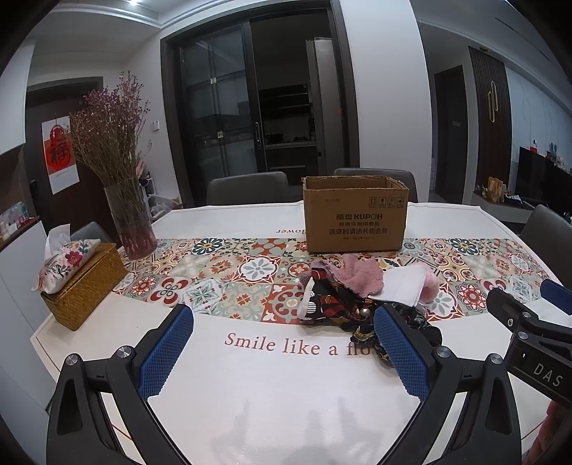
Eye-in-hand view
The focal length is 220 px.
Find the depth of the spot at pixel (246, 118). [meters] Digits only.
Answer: 1.534
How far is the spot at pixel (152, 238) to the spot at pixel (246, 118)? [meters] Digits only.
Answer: 1.347
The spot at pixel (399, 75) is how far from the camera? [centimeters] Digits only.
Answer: 104.9
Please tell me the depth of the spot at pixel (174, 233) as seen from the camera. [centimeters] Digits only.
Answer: 72.1
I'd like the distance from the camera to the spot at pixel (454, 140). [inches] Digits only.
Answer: 90.2
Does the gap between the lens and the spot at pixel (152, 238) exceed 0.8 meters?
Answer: Nope
